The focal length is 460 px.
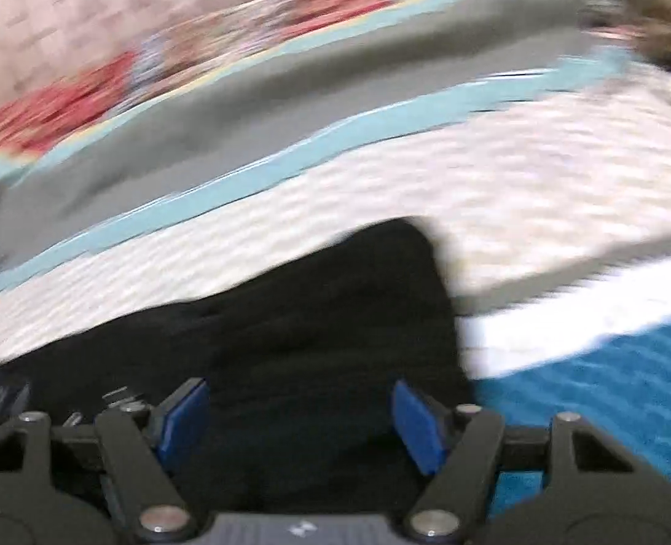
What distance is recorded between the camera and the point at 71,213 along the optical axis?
726 mm

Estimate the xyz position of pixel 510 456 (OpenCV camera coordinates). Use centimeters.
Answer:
(3.8, 3.9, 8.7)

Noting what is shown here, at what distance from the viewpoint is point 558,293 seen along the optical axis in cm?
24.5

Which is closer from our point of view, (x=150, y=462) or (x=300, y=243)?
(x=150, y=462)

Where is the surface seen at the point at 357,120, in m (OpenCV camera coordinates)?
(0.028, -0.183, 0.531)

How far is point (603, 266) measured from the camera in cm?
24.4

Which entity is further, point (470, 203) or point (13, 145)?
point (13, 145)

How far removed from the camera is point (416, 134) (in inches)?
18.47

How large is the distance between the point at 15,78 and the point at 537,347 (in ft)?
5.653

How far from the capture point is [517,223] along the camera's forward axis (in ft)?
1.004

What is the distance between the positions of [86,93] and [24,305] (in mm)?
736

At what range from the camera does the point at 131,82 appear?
0.972 m

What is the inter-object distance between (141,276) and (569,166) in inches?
17.23

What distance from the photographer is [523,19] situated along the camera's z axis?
0.544m

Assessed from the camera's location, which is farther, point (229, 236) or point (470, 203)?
point (229, 236)

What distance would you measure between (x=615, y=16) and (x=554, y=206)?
445mm

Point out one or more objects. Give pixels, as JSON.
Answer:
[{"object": "black pants", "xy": [309, 327]}]

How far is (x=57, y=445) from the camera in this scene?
7.4 cm
